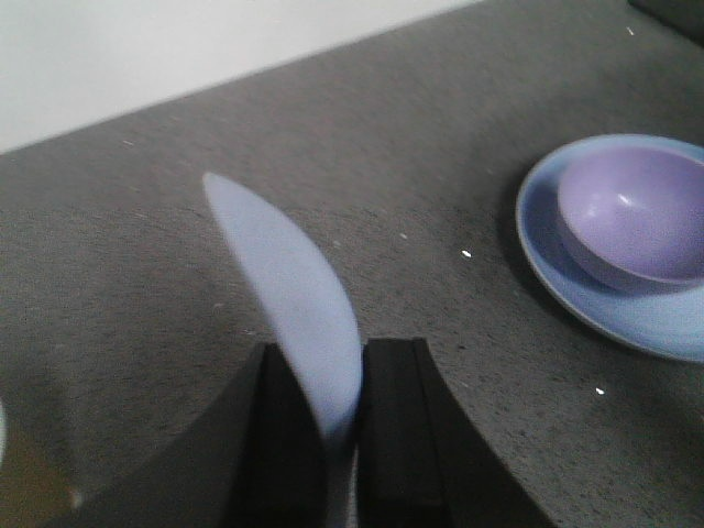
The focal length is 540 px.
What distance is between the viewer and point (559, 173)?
0.459 m

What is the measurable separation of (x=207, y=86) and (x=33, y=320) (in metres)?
0.300

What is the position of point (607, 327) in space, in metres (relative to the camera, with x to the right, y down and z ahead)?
(0.183, 0.059, 0.376)

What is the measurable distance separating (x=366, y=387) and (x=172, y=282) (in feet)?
1.199

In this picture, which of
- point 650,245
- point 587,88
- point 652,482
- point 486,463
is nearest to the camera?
point 486,463

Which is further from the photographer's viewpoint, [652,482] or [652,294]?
[652,294]

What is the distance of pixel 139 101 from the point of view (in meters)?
0.582

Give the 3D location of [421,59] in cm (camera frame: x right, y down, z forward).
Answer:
(9.1, -20.1, 60.3)

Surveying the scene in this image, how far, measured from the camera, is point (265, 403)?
9.4 cm

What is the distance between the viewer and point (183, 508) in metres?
0.064

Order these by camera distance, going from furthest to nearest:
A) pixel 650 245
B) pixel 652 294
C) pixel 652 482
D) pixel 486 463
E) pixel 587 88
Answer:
pixel 587 88 > pixel 650 245 > pixel 652 294 > pixel 652 482 > pixel 486 463

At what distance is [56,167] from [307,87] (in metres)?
0.260

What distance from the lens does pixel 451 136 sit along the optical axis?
527 mm

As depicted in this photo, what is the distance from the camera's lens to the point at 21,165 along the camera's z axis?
523mm

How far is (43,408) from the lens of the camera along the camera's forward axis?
37.8cm

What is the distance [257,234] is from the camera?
0.103 metres

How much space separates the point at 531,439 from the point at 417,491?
1.054 ft

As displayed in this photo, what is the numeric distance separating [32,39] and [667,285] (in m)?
0.549

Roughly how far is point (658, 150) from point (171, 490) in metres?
0.471

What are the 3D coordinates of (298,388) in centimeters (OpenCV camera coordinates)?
(-0.7, 2.7, 9.8)

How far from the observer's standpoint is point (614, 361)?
0.389 metres
